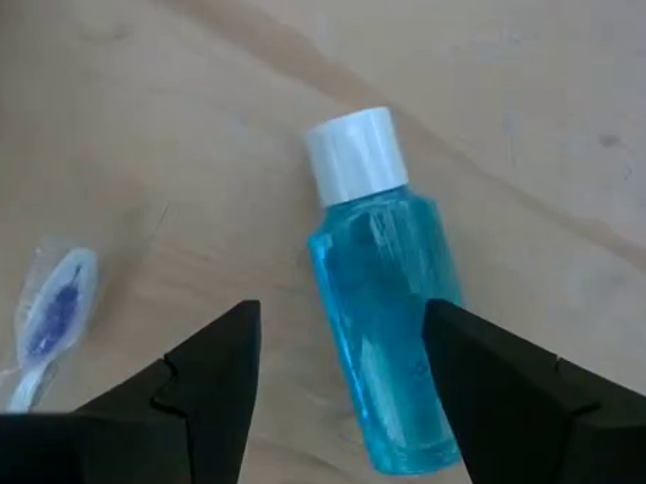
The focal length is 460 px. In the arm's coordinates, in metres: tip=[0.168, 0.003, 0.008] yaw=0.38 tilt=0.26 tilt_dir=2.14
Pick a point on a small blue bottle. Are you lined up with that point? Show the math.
Small blue bottle: pixel (377, 243)
Going straight down, the gripper lands at: (338, 304)
Gap right in the picture ≈ 0.009 m
Gap up in the picture ≈ 0.016 m
Picture right, in the arm's axes = (cos(yaw), sin(yaw)) = (cos(0.38), sin(0.38)) = (0.929, 0.371)
Picture up, in the arm's axes = (-sin(yaw), cos(yaw)) = (-0.371, 0.929)
Move = gap right × picture right + gap up × picture up = 0.009 × (0.929, 0.371) + 0.016 × (-0.371, 0.929) = (0.002, 0.018) m
New position = tip + move = (0.168, 0.003) + (0.002, 0.018) = (0.170, 0.021) m
Length of the move = √(0.002² + 0.018²) = 0.018 m
Lined up (within 0.02 m)? 0.018 < 0.02, so yes
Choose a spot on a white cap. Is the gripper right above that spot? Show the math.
White cap: pixel (352, 143)
Going straight down, the gripper lands at: (338, 304)
Gap right in the picture ≈ 0.004 m
Gap up in the picture ≈ 0.042 m
Picture right, in the arm's axes = (cos(yaw), sin(yaw)) = (cos(0.38), sin(0.38)) = (0.929, 0.371)
Picture up, in the arm's axes = (-sin(yaw), cos(yaw)) = (-0.371, 0.929)
Move = gap right × picture right + gap up × picture up = 0.004 × (0.929, 0.371) + 0.042 × (-0.371, 0.929) = (-0.012, 0.041) m
New position = tip + move = (0.168, 0.003) + (-0.012, 0.041) = (0.156, 0.044) m
Length of the move = √((-0.012)² + 0.041²) = 0.043 m
Lined up (within 0.02 m)? 0.043 ≥ 0.02, so no
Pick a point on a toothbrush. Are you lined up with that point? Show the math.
Toothbrush: pixel (52, 331)
Going straight down, the gripper lands at: (338, 304)
Gap right in the picture ≈ -0.084 m
Gap up in the picture ≈ -0.012 m
Picture right, in the arm's axes = (cos(yaw), sin(yaw)) = (cos(0.38), sin(0.38)) = (0.929, 0.371)
Picture up, in the arm's axes = (-sin(yaw), cos(yaw)) = (-0.371, 0.929)
Move = gap right × picture right + gap up × picture up = -0.084 × (0.929, 0.371) + (-0.012) × (-0.371, 0.929) = (-0.074, -0.042) m
New position = tip + move = (0.168, 0.003) + (-0.074, -0.042) = (0.094, -0.039) m
Length of the move = √((-0.074)² + (-0.042)²) = 0.085 m
Lined up (within 0.02 m)? 0.085 ≥ 0.02, so no
